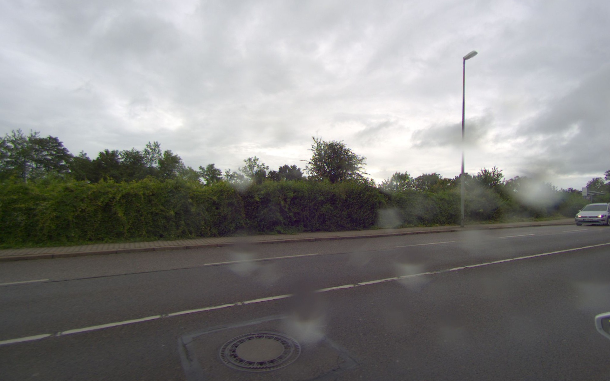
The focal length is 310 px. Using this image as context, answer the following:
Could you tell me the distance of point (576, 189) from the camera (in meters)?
37.2

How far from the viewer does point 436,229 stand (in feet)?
53.7

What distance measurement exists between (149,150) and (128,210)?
68.0 meters

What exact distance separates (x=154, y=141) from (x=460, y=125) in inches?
2684

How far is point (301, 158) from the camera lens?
19999 mm

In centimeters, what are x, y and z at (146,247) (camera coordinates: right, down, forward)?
(-487, 158, 946)

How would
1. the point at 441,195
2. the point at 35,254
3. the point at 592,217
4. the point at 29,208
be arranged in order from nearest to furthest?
the point at 35,254
the point at 29,208
the point at 441,195
the point at 592,217

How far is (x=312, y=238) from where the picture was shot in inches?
490

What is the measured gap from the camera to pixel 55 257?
8.28 m

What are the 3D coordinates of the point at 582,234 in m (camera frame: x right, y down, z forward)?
(11.61, 1.69, 13.20)

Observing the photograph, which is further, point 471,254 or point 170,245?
point 170,245

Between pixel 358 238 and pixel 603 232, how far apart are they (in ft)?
38.5

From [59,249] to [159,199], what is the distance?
3.51m

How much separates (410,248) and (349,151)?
12.9 metres

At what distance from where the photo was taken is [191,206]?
1214 cm

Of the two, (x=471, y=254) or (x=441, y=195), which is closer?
(x=471, y=254)

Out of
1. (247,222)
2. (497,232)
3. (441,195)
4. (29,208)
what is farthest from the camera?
(441,195)

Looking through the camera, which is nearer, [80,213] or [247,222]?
[80,213]

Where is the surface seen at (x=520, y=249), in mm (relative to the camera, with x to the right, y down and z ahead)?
(6127, 1554, 8973)

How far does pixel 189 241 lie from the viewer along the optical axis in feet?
35.5

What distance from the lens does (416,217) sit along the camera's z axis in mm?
18909

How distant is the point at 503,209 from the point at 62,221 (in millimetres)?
27223

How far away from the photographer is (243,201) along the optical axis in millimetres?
13269
